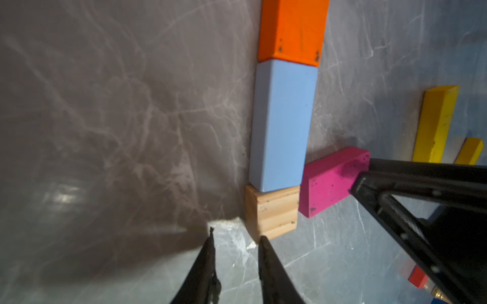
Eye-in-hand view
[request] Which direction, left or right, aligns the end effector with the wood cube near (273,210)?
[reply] right
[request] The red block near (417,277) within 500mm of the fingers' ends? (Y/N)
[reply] Y
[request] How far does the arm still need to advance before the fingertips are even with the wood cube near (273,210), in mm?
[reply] 9mm
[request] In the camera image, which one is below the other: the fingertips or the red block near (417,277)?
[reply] the red block near (417,277)
